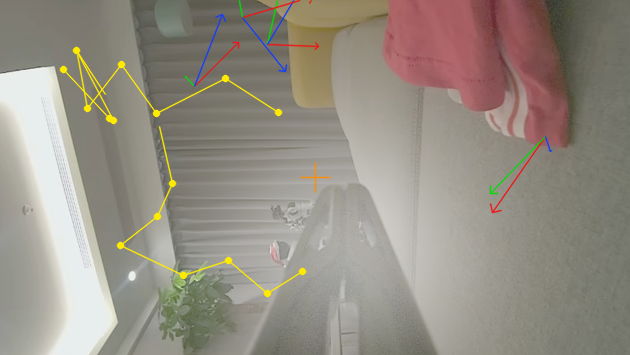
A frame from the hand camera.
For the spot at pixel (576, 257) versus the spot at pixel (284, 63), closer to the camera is the spot at pixel (576, 257).
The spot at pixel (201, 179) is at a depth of 4.14 m.
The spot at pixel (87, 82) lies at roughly 3.42 m from the camera.
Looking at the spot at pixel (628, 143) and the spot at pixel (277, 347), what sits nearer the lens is the spot at pixel (277, 347).
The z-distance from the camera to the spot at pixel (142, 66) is 3.75 m.
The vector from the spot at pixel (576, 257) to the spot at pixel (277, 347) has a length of 0.17 m.
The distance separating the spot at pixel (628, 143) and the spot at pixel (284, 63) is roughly 3.78 m.
